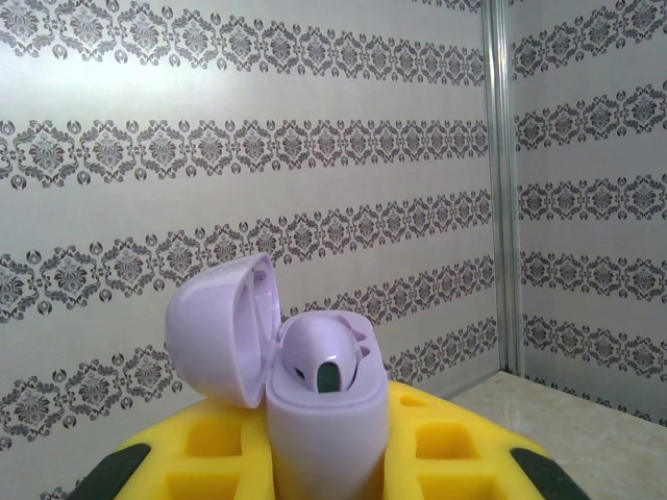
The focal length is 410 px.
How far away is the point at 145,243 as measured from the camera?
49.3cm

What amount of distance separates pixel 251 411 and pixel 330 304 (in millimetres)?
573

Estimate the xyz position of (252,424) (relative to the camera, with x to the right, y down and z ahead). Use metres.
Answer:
(-0.013, 0.029, 0.069)

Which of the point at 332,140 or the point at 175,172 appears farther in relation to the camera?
the point at 332,140

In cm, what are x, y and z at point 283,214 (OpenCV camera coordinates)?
(-6.1, -5.7, 59.0)

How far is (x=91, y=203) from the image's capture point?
459 millimetres

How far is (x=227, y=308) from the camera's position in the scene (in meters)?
0.063

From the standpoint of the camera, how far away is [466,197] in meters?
0.797

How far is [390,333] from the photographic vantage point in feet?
2.336

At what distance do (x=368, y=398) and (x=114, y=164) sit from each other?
1.625 feet

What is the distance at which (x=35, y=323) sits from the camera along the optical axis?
438mm

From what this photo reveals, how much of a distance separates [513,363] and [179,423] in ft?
3.038

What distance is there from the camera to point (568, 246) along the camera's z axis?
749 millimetres

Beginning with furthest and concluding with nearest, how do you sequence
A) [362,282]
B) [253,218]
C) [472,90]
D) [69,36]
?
1. [472,90]
2. [362,282]
3. [253,218]
4. [69,36]

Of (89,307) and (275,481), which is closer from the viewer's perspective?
(275,481)

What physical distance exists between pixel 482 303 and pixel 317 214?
16.99 inches

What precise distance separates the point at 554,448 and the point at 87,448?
2.037 feet

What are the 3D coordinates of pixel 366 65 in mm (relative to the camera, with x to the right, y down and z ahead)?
(64, -301, 652)

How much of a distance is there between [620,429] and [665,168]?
39.8 centimetres

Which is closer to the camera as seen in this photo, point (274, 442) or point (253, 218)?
point (274, 442)

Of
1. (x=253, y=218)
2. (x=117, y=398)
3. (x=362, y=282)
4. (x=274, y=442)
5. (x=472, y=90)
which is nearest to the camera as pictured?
(x=274, y=442)

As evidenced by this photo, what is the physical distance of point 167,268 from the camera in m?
0.509

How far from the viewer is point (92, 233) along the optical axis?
18.18 inches
